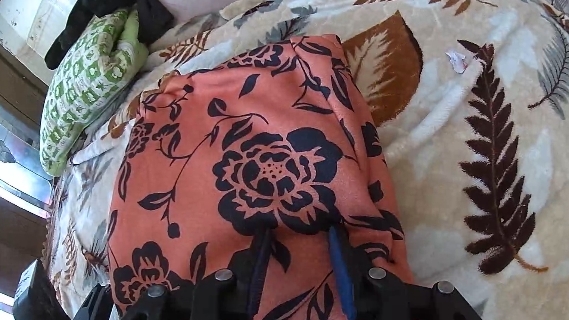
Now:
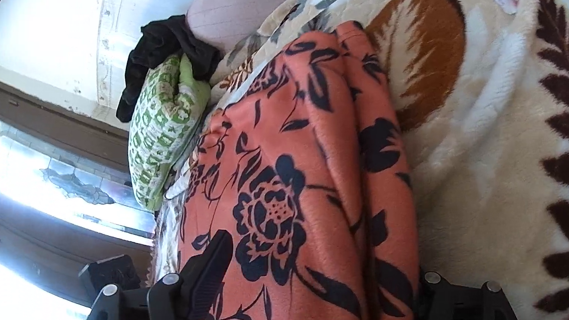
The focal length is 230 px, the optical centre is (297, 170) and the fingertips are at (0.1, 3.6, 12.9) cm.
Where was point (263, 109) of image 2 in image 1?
[260, 83]
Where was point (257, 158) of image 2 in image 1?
[246, 123]
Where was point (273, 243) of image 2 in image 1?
[272, 199]
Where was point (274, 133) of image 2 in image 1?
[284, 106]
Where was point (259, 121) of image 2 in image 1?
[251, 92]
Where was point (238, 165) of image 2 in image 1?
[215, 126]
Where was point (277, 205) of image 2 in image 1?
[273, 165]
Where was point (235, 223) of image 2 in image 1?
[214, 180]
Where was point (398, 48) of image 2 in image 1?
[365, 69]
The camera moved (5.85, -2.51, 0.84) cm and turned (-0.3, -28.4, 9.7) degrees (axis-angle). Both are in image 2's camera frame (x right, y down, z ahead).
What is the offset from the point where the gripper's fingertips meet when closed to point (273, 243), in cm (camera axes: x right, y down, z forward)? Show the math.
Same point in image 1: (272, 199)
Lens distortion: small
With the camera's turn undone = (272, 199) rotated by (0.3, 28.4, -9.7) degrees = (396, 194)
Shift in x = 396 - 273 = 123 px
Pixels from centre = 396 - 297 = 99 px
Depth = (focal length * move right - pixels from centre * move ahead) / shift = (230 * 5.85 - 99 * 0.84) / 123 = (1345.5 - 83.16) / 123 = 1262.34 / 123 = 10.3 cm
Right of the camera = (x - centre x) * depth / focal length = (273 - 297) * 10.3 / 230 = -1.1 cm
Down from the camera = (y - centre y) * depth / focal length = (243 - 170) * 10.3 / 230 = 3.3 cm
Offset = (right, down, depth) - fingertips = (-1.1, 3.3, 10.3) - (0.1, 3.6, 12.9) = (-1.2, -0.3, -2.6) cm
Would closing now pinch that exact spot? yes
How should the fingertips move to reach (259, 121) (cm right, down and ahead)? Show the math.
Same point in image 1: (251, 92)
Lens distortion: small
With the camera's turn undone = (251, 92) rotated by (0.3, 28.4, -9.7) degrees = (354, 89)
Shift in x = 354 - 259 = 95 px
Pixels from centre = 354 - 297 = 57 px
Depth = (focal length * move right - pixels from centre * move ahead) / shift = (230 * 5.85 - 57 * 0.84) / 95 = (1345.5 - 47.88) / 95 = 1297.62 / 95 = 13.7 cm
Right of the camera = (x - centre x) * depth / focal length = (259 - 297) * 13.7 / 230 = -2.3 cm
Down from the camera = (y - centre y) * depth / focal length = (121 - 170) * 13.7 / 230 = -2.9 cm
Offset = (right, down, depth) - fingertips = (-2.3, -2.9, 13.7) - (0.1, 3.6, 12.9) = (-2.4, -6.5, 0.8) cm
Would closing now pinch that exact spot? no
